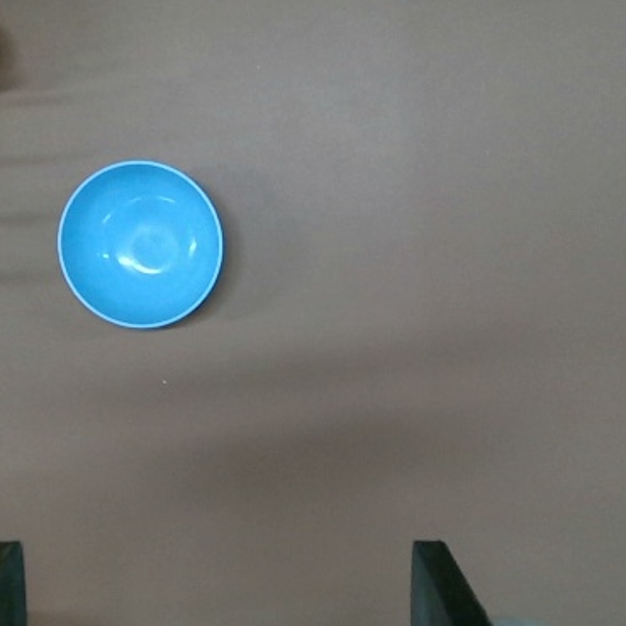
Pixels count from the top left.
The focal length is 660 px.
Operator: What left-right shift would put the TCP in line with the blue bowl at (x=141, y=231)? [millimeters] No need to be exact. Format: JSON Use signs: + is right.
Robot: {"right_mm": -94}
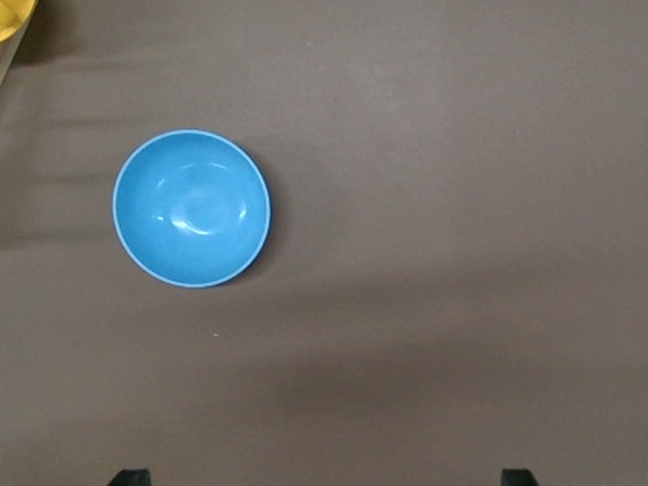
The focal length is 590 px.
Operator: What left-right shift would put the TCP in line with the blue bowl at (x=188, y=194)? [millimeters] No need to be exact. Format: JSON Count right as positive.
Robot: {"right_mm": -152}
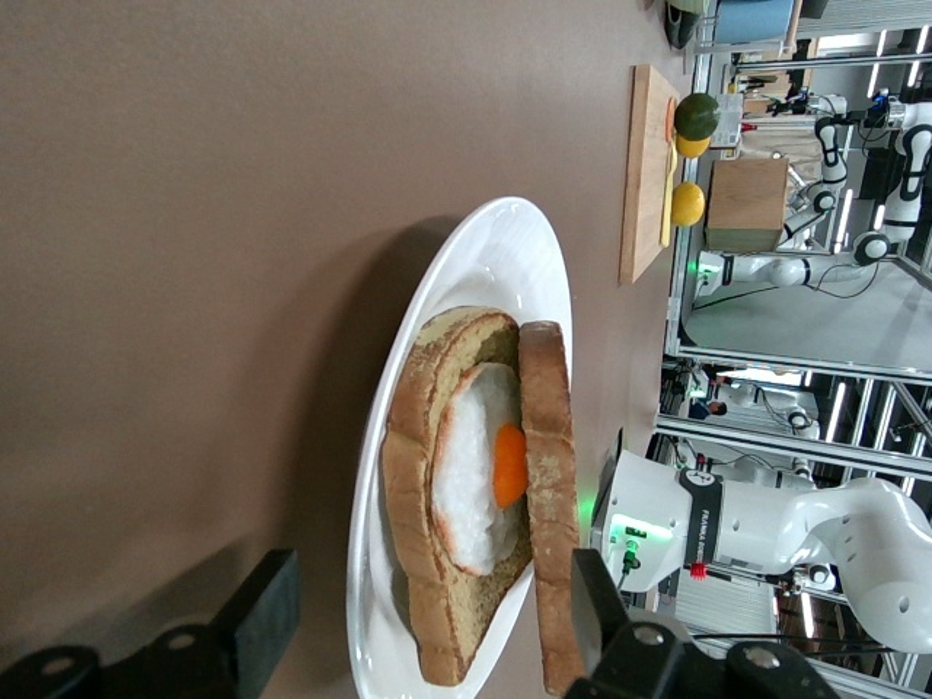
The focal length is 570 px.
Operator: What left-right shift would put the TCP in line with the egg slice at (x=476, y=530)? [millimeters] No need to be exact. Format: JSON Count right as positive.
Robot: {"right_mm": 13}
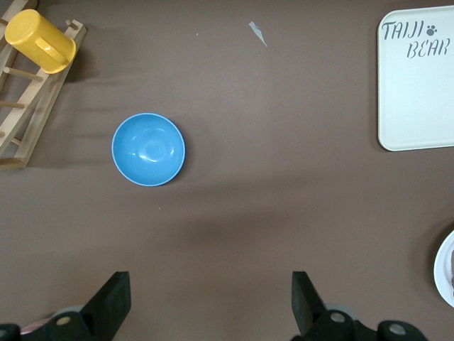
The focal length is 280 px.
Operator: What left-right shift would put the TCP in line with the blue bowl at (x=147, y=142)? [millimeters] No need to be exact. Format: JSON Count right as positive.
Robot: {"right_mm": -151}
